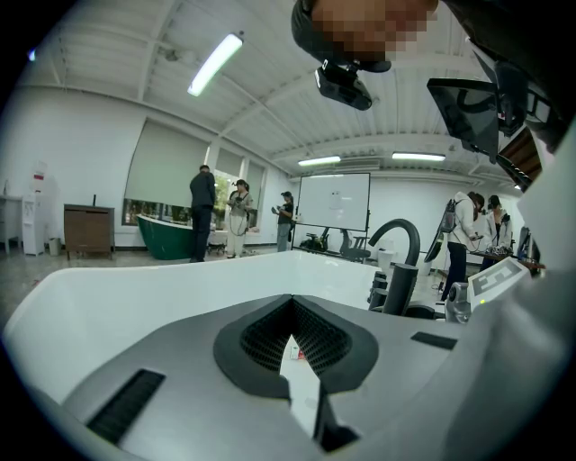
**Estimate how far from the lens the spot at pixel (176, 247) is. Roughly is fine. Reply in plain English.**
Around 182 centimetres.

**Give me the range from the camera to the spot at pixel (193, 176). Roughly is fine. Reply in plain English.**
It's 259 centimetres away.

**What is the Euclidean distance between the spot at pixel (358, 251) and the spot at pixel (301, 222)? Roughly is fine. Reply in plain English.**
Approximately 126 centimetres.

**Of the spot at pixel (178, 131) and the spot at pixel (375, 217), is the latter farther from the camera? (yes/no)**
yes

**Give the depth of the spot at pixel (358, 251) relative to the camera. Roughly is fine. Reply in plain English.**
About 246 centimetres from the camera.

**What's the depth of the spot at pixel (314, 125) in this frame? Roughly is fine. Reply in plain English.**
About 241 centimetres from the camera.

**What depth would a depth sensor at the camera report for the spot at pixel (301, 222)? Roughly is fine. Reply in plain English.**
Looks like 236 centimetres.

